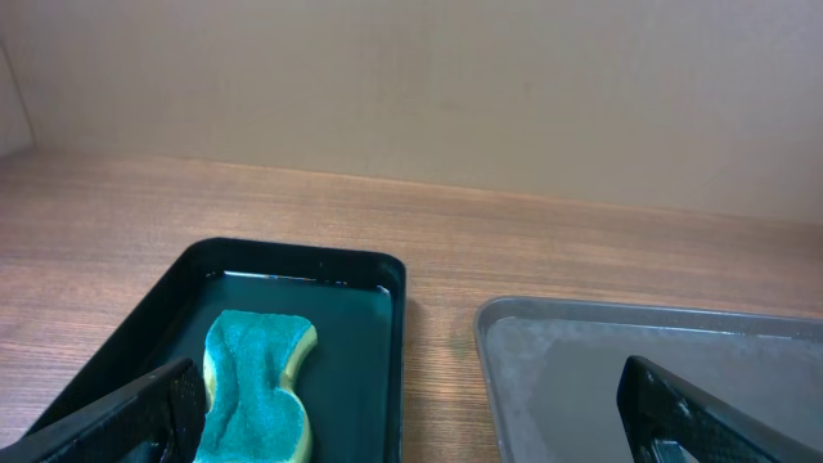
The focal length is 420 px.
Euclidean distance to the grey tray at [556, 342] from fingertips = 290 mm
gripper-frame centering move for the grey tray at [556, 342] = Right 122 mm; down 166 mm
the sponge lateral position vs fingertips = Left 101 mm
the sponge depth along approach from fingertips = 145 mm
